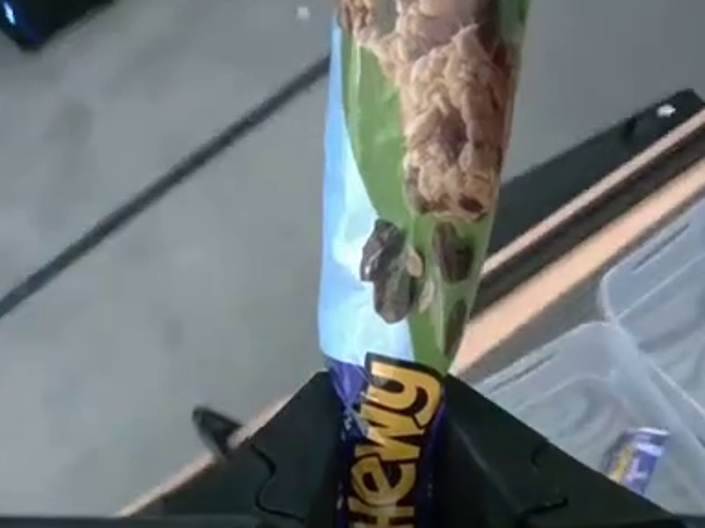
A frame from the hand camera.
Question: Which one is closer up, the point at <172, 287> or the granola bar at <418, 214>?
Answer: the granola bar at <418, 214>

